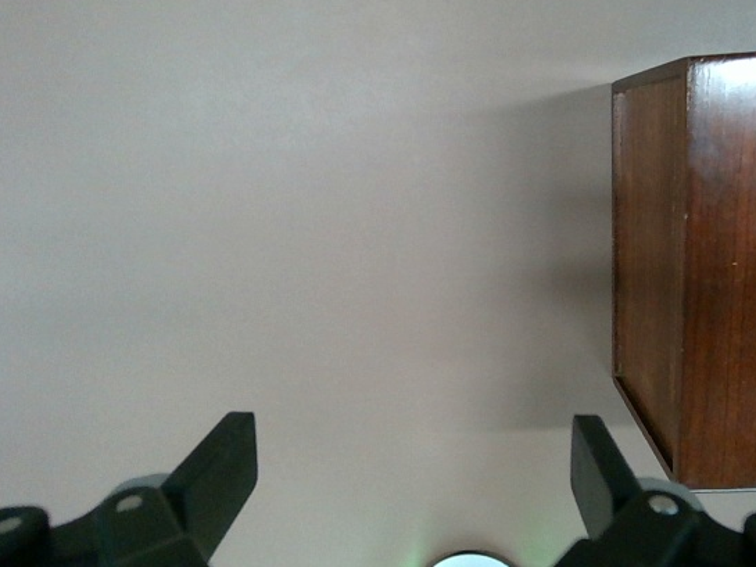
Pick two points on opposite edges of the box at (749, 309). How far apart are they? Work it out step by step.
Real size ≈ 33.7 cm
Edges: (749, 53), (749, 485)
Size in pixels = 485 − 53 = 432 px
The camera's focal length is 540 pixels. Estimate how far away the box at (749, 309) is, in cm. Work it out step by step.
Distance from the camera = focal length × real size / size in pixels = 540 × 33.7 / 432 = 42.1 cm
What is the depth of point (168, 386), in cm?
67.6
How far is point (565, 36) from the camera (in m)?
0.573
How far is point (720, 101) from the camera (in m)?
0.378
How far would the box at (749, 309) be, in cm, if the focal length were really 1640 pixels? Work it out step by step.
Distance from the camera = focal length × real size / size in pixels = 1640 × 33.7 / 432 = 127.9 cm
